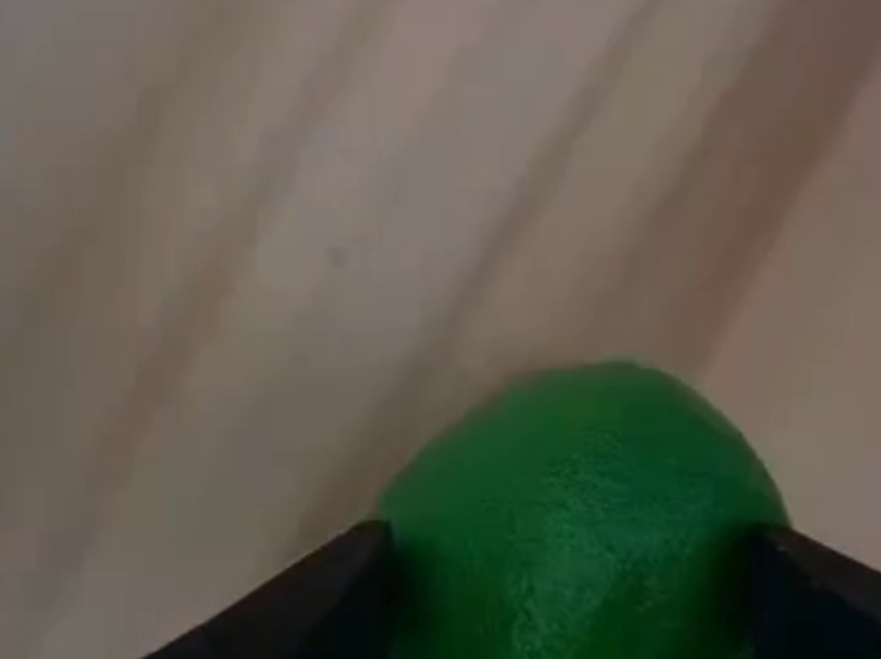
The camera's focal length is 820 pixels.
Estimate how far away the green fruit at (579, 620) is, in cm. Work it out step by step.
Real span ~ 4.3 cm
Opposite edges: (402, 615), (740, 626)
Span in the image = sqrt((740 - 402)**2 + (626 - 615)**2) = 338 px
Depth = focal length * real span / span in the image = 820 * 4.3 / 338 = 10.4 cm
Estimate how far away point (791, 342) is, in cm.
16.0
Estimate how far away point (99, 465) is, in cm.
11.6
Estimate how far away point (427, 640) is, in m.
0.102
